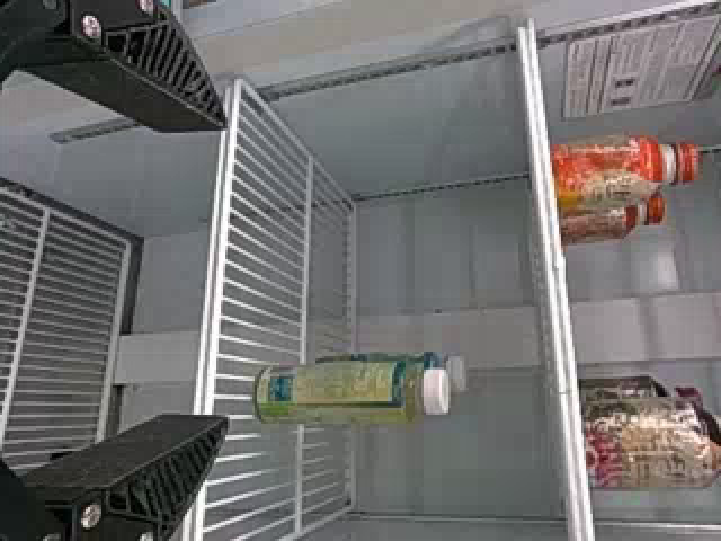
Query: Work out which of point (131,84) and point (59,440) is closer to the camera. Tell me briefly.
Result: Point (131,84) is nearer.
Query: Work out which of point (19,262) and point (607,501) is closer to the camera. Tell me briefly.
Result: Point (607,501) is nearer.
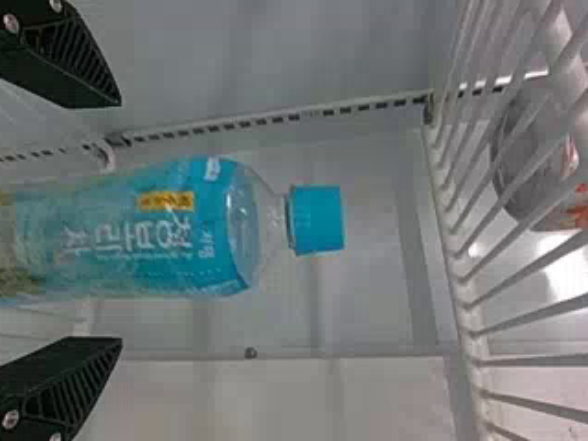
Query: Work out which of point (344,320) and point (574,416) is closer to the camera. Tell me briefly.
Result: Point (574,416) is nearer.
